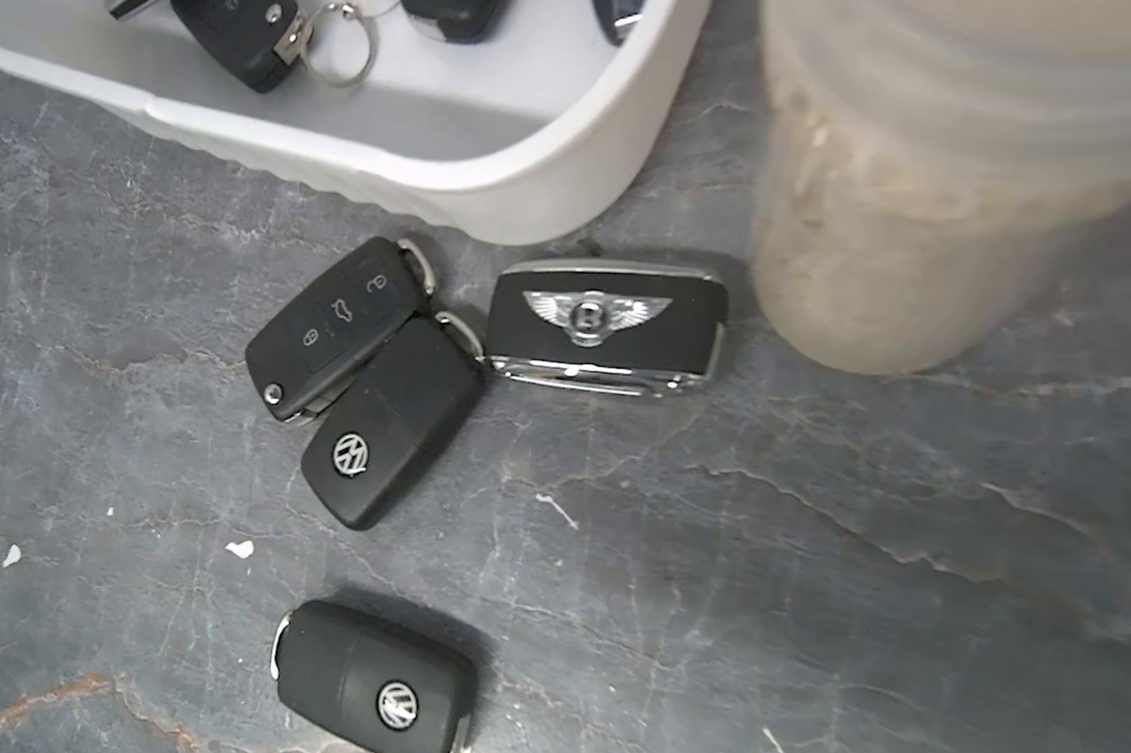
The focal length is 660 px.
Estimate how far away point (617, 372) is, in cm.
17.9
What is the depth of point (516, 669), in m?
0.197
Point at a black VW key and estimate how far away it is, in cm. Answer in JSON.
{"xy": [398, 417], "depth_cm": 20.1}
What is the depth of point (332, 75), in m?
0.241
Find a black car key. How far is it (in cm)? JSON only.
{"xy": [346, 315], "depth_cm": 21.0}
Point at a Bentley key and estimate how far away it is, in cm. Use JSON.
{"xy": [601, 326], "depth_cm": 18.0}
